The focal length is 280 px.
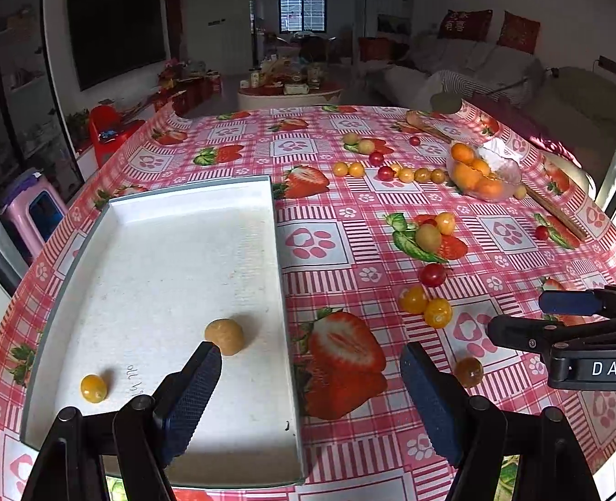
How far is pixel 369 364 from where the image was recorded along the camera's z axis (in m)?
0.18

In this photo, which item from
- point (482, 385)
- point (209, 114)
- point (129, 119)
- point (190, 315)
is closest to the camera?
point (482, 385)

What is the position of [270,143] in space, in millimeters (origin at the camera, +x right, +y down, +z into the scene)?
(-64, -187, 465)

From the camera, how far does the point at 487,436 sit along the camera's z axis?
0.05m

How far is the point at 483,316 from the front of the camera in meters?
0.21

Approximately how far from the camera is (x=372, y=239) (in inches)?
10.99

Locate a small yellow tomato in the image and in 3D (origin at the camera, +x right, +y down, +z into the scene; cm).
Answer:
[94, 388], at (-15.1, 9.4, 13.8)

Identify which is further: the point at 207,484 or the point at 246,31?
the point at 246,31

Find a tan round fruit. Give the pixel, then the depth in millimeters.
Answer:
(224, 337), 174 millimeters

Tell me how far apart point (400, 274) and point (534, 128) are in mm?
1204

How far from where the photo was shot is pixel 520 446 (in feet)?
0.16

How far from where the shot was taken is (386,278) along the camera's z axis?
9.50 inches

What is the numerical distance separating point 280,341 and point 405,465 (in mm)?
122

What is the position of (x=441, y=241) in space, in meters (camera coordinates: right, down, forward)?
(0.131, -0.010, 0.256)

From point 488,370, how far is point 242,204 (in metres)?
0.30

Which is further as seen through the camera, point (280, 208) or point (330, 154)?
point (330, 154)

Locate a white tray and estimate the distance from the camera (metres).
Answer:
(147, 249), 0.266 metres

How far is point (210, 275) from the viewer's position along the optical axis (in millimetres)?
240

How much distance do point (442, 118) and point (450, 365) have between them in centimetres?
67.1

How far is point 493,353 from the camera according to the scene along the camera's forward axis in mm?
181
